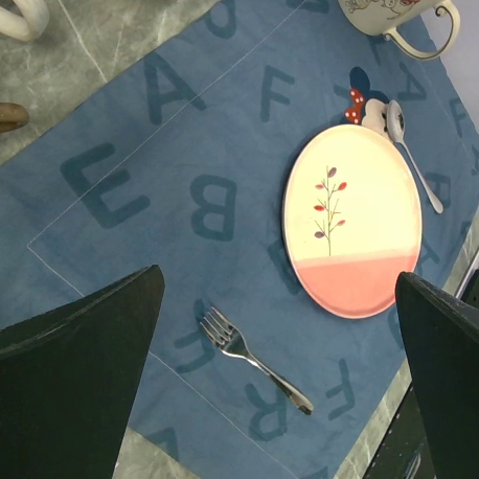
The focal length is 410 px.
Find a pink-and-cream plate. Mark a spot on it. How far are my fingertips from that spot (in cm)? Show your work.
Where the fingertips would meet: at (277, 279), depth ≈ 14.9 cm
Pink-and-cream plate: at (351, 202), depth ≈ 44.8 cm
Forward = object depth - fingertip depth = 44.8 - 14.9 = 29.9 cm
Right of the fingertips ≈ 7.0 cm
Down from the fingertips ≈ -4.9 cm
Total distance = √(forward² + right² + down²) = √(29.9² + 7.0² + (-4.9)²) = 31.1 cm
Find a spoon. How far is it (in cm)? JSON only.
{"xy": [393, 117], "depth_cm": 48.8}
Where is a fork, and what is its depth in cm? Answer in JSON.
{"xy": [224, 335], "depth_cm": 35.4}
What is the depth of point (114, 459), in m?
0.11
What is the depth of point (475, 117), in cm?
62.8
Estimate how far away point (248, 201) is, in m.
0.38
